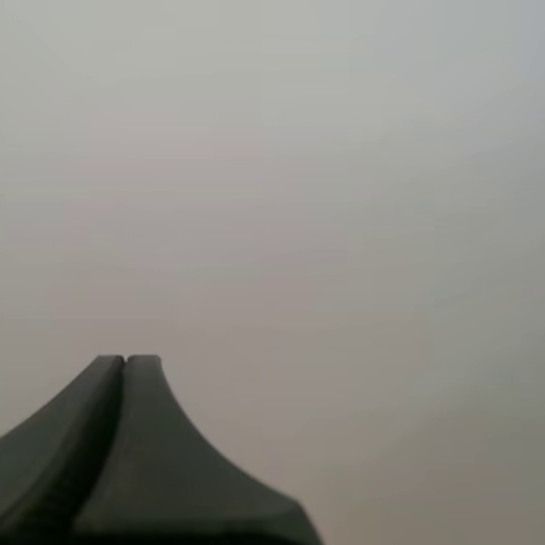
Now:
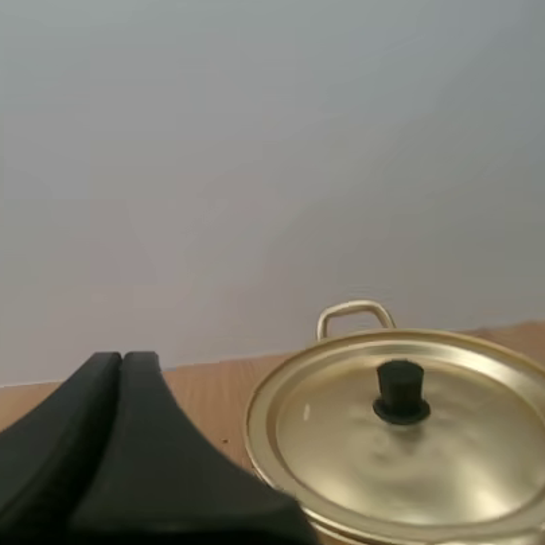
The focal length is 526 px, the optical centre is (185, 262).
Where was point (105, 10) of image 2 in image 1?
[187, 280]
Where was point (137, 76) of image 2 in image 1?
[204, 335]
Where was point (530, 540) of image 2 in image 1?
out of view
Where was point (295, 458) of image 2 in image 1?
out of view
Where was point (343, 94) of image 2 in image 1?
[380, 381]
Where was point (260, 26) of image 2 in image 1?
[313, 314]
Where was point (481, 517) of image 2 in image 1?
out of view
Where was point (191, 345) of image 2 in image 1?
out of view
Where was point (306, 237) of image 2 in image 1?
[335, 504]
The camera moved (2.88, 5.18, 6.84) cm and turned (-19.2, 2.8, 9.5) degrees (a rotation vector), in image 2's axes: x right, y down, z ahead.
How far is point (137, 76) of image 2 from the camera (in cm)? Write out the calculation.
Same point in image 1: (204, 335)
Lens distortion: small
With the camera's turn undone = (204, 335) rotated by (19.2, -2.8, -9.5) degrees = (175, 156)
Shift in y = 156 - 76 = 80 px
Pixels from centre = 156 - 262 = -106 px
Depth = (focal length * move down - pixels from centre * move ahead) / shift = (526 * 5.18 - (-106) * 6.84) / 80 = (2724.68 - (-725.04)) / 80 = 3449.72 / 80 = 43.1 cm
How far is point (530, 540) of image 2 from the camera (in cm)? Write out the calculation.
Same point in image 1: out of view, so can't triangulate
Depth by eye: about 17.8 cm
